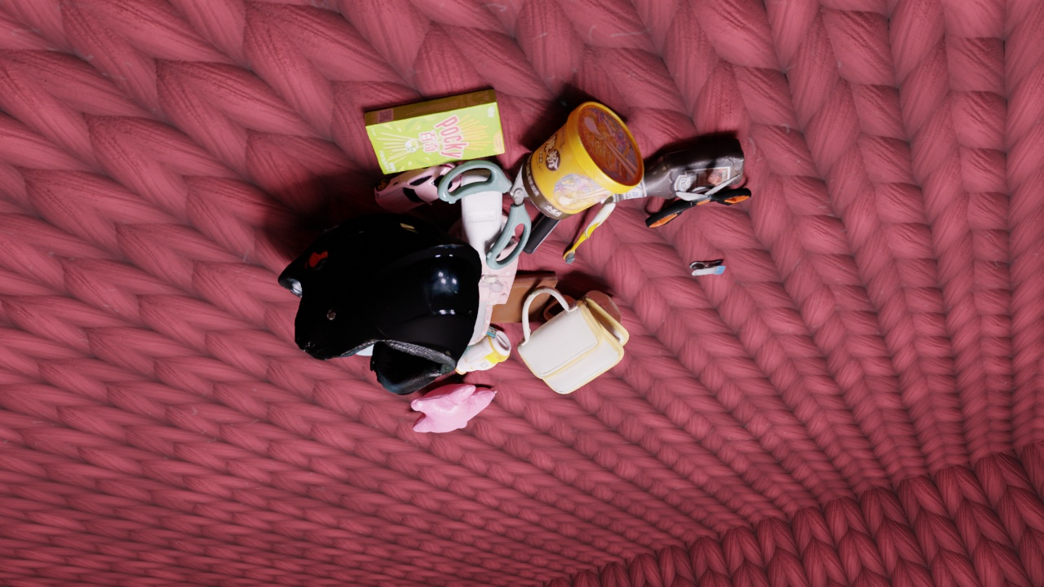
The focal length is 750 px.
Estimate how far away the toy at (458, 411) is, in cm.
149.5
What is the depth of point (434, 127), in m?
0.892
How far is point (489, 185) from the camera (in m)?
0.984
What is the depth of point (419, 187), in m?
0.956
